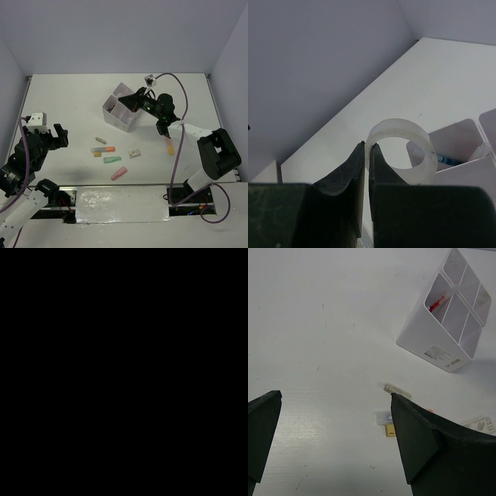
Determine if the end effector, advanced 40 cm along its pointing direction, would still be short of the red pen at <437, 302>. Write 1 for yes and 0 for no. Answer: 0
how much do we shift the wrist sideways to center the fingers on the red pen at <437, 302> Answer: 19.3 cm right
